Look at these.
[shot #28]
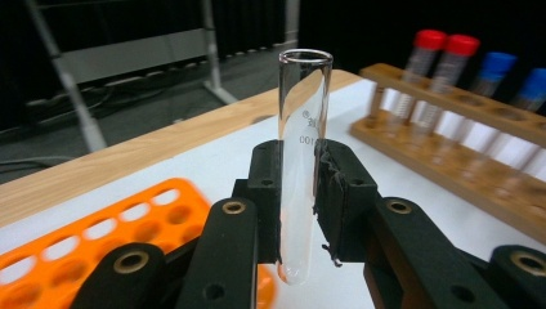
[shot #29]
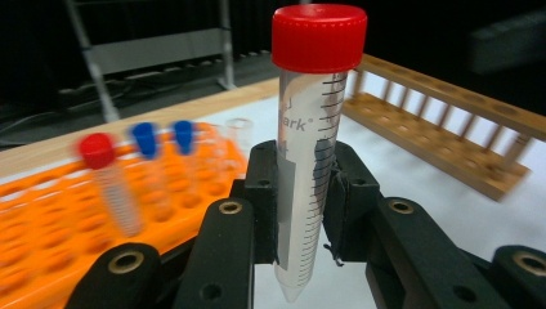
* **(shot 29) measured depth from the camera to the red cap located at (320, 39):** 2.0 inches.
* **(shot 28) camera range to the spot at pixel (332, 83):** 20.6 inches.
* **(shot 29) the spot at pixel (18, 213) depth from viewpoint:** 8.1 inches.
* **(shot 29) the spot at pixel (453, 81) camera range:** 12.4 inches.
